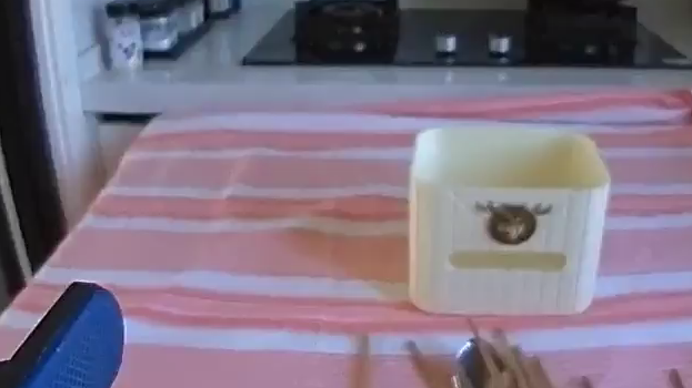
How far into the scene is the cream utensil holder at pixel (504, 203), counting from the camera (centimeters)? Looks like 51.9 cm.
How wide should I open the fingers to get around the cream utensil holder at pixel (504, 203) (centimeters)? That'd be about 15.4 cm.
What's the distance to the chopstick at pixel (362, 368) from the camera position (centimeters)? About 49.2 cm.
